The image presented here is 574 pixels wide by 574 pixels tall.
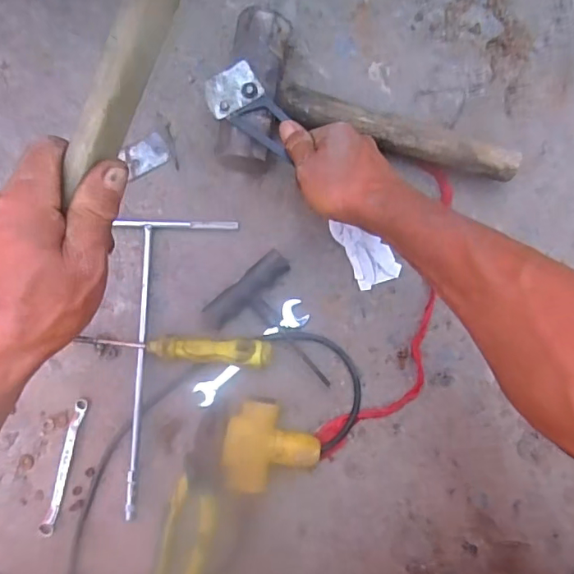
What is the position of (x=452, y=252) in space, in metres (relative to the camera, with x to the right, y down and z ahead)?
(0.109, -0.022, 0.336)

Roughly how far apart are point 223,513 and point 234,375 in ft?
0.46

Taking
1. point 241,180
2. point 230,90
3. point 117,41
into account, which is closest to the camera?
point 117,41

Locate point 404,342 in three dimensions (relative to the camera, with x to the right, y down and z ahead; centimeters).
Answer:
(11.7, 5.6, 50.8)

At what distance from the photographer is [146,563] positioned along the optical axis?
509 millimetres

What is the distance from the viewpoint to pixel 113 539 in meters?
0.51

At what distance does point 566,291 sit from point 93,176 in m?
0.27

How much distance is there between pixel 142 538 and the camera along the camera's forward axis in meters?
0.51

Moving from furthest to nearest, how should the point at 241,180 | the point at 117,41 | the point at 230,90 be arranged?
1. the point at 241,180
2. the point at 230,90
3. the point at 117,41

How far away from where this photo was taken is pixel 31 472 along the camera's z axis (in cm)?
51.9

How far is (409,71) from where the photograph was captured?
1.747 ft

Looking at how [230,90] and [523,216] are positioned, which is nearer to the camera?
[230,90]

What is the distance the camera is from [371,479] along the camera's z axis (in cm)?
50.6

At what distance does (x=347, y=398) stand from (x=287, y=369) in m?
0.07

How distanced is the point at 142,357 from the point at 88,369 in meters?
0.06

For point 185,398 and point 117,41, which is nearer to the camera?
point 117,41

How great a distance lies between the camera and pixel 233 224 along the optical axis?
20.27 inches

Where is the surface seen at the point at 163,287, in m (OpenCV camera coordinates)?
(-0.126, 0.000, 0.524)

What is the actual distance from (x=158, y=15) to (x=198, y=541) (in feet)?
1.53

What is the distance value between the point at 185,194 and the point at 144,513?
1.063 feet

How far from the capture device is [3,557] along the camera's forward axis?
0.52m

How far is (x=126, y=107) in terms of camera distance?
28.0cm
